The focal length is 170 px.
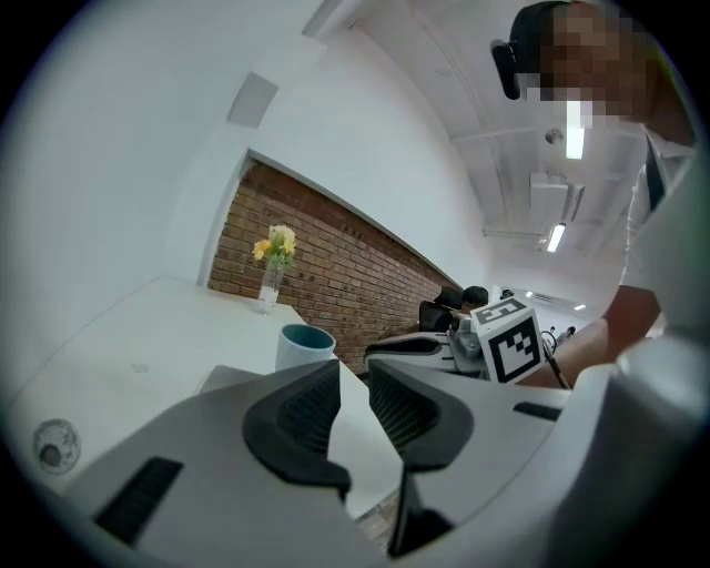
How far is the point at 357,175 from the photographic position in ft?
3.08

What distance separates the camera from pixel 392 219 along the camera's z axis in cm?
119.2

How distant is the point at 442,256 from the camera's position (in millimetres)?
1795

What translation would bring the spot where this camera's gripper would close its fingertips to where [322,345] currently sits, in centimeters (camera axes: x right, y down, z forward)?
(-5.8, 4.7, 14.6)

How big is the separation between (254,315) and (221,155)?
657 millimetres

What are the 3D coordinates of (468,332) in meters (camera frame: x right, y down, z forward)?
(0.133, 0.057, 0.167)

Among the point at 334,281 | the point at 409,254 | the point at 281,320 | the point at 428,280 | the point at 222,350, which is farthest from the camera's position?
the point at 428,280

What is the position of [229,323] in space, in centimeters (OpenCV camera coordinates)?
(-35.7, 11.6, 41.0)

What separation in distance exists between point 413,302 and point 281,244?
5.432 feet

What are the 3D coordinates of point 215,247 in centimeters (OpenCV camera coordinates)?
(-69.9, -17.9, 70.1)

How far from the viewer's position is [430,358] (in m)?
0.16

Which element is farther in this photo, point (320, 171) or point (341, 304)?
point (341, 304)

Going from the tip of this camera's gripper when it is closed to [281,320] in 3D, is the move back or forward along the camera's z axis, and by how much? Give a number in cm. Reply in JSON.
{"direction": "forward", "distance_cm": 48.5}

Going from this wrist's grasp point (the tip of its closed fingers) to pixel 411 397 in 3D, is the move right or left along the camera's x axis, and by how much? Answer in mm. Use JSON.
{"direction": "right", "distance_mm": 18}

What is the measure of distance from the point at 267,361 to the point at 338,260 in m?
0.90

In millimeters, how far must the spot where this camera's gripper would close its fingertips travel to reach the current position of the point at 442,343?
131

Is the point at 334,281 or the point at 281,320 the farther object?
the point at 334,281

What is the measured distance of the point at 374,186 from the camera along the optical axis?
1.03 meters

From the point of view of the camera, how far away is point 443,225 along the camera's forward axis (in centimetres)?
169.0

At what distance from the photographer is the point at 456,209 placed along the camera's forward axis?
1855 mm

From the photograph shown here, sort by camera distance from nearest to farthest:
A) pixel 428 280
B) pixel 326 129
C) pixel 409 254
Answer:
pixel 326 129
pixel 409 254
pixel 428 280

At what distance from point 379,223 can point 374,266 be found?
37.6 cm

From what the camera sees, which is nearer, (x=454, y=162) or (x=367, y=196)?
(x=367, y=196)

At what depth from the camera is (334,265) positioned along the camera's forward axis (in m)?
1.15

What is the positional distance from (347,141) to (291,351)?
1146 mm

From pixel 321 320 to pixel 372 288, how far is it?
50.7 centimetres

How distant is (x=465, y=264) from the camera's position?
2376mm
